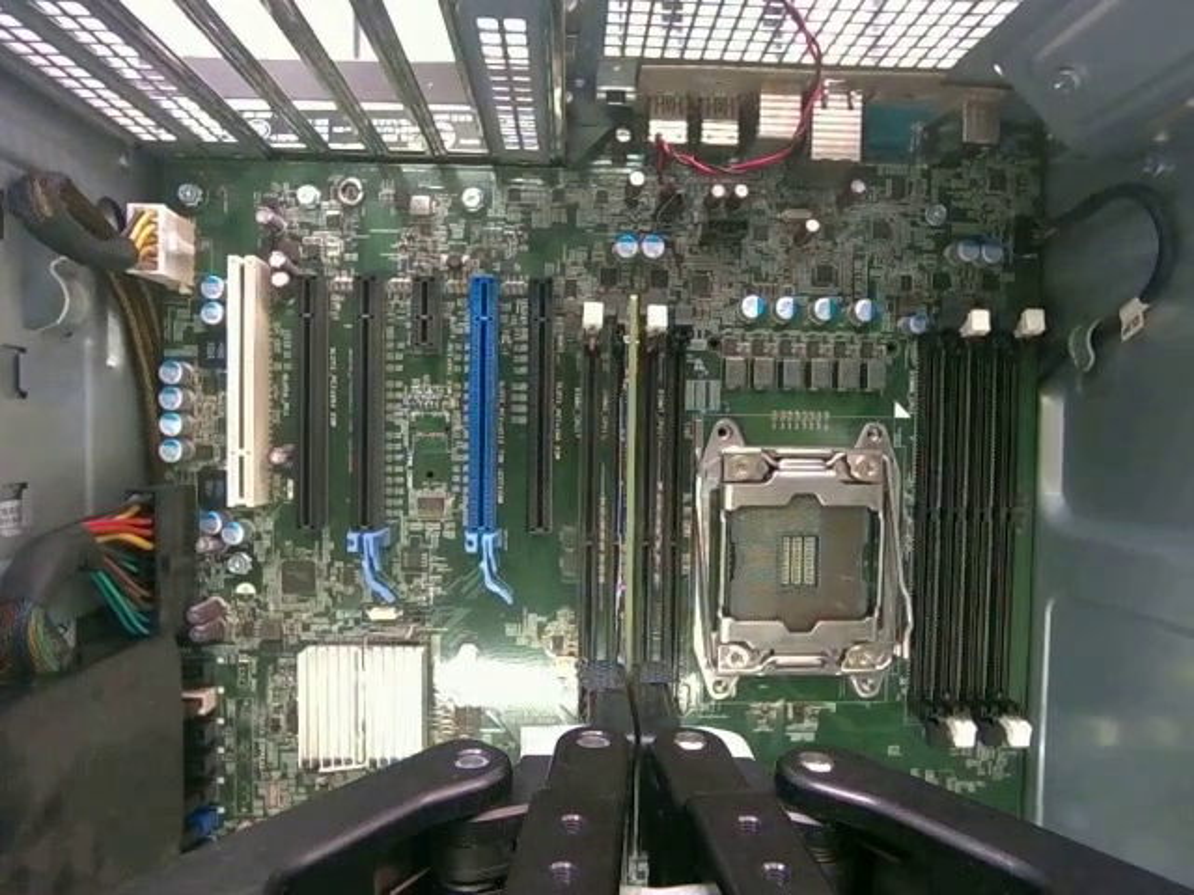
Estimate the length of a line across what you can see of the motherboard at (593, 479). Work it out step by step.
Real size ≈ 30.7 cm
Endpoints: (199, 488), (1033, 470)
Size in pixels = √((1033 - 199)² + (488 - 470)²) = 834 px
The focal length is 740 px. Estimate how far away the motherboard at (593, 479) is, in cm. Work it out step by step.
Distance = focal length × real size / size in pixels = 740 × 30.7 / 834 = 27.2 cm
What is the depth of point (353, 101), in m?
0.219
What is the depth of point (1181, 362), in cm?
21.7
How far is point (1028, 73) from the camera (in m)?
0.216
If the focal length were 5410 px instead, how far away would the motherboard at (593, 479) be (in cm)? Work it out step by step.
Distance = focal length × real size / size in pixels = 5410 × 30.7 / 834 = 199.1 cm
